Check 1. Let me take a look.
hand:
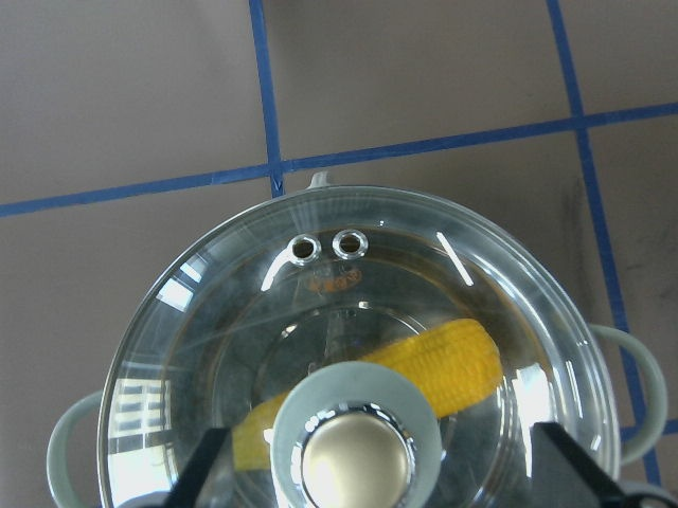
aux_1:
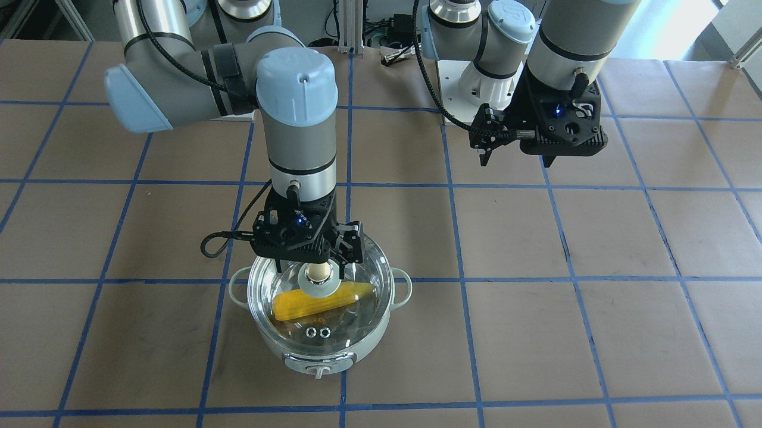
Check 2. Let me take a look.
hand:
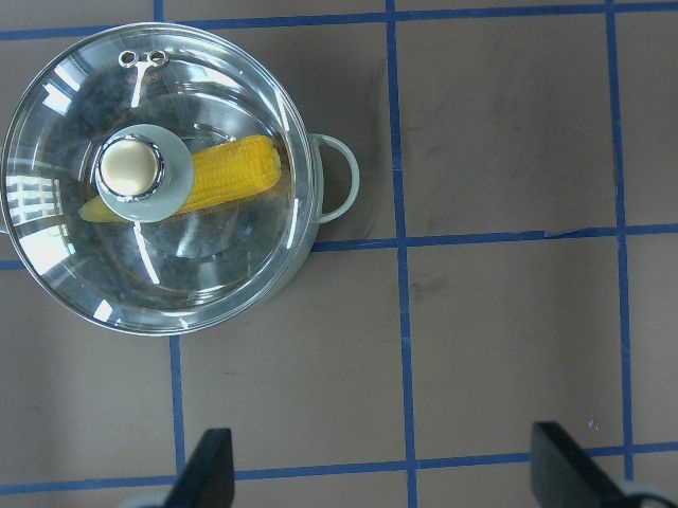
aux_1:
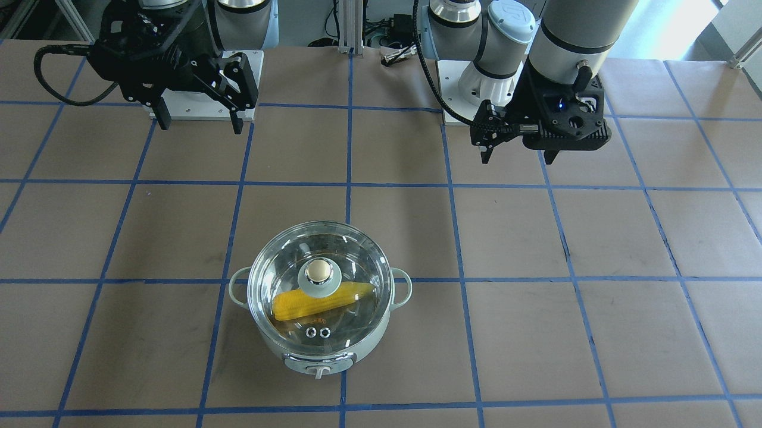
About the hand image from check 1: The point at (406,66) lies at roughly 39.5 cm from the camera.
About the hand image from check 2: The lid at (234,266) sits 45.3 cm from the camera.
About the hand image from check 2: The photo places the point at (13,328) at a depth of 51.0 cm.
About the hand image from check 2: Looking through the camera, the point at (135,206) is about 33.2 cm away.
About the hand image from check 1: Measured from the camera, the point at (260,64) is 39.8 cm away.
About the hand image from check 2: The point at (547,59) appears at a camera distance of 51.6 cm.
